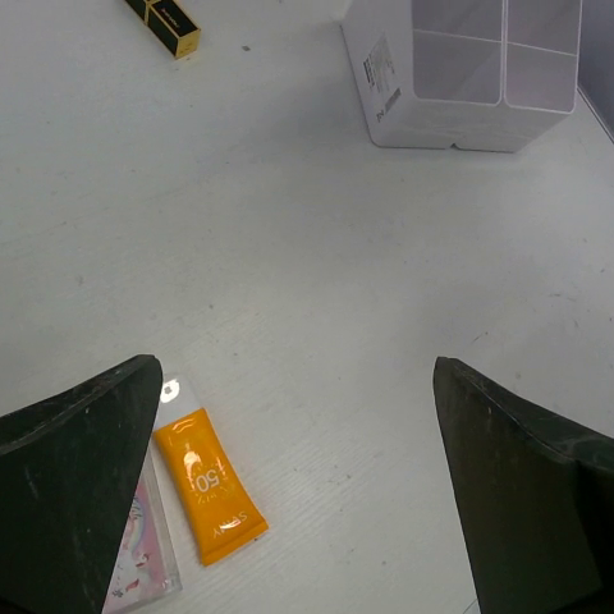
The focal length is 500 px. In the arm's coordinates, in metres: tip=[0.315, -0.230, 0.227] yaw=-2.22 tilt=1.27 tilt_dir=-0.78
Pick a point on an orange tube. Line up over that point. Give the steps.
Orange tube: at (224, 518)
Spot straight below the gripper: (189, 435)
Offset right in the picture ≈ 0.027 m
Offset up in the picture ≈ -0.049 m
Picture right, in the arm's axes = (cos(yaw), sin(yaw)) = (cos(-2.22), sin(-2.22)) = (-0.605, -0.797)
Picture up, in the arm's axes = (-sin(yaw), cos(yaw)) = (0.797, -0.605)
Move = offset right * picture right + offset up * picture up = 0.027 * (-0.605, -0.797) + (-0.049) * (0.797, -0.605) = (-0.055, 0.008) m
Target = tip + move = (0.315, -0.230) + (-0.055, 0.008) = (0.260, -0.222) m
Length of the move = sqrt((-0.055)^2 + 0.008^2) = 0.056 m
Lined up to begin with (within 0.02 m)? 0.056 >= 0.02, so no
